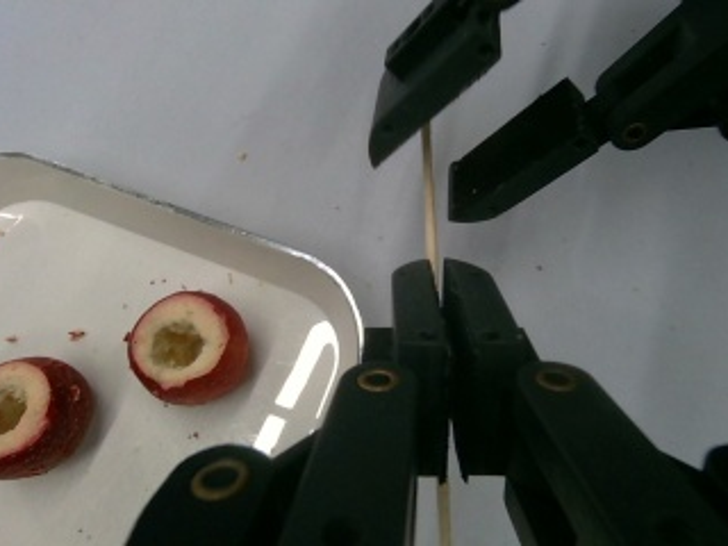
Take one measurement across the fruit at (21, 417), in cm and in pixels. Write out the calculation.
Physical size ≈ 2.9 cm
Opposite edges: (21, 360), (21, 476)
Size in the image = 476 − 360 = 116 px
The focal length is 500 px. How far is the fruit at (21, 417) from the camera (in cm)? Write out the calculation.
Distance from the camera = focal length × physical size / size in the image = 500 × 2.9 / 116 = 12.5 cm
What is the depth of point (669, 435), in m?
0.140
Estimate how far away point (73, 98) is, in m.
0.185
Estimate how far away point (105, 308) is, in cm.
15.3
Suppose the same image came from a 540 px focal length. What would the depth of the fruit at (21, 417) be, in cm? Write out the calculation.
Distance from the camera = focal length × physical size / size in the image = 540 × 2.9 / 116 = 13.5 cm
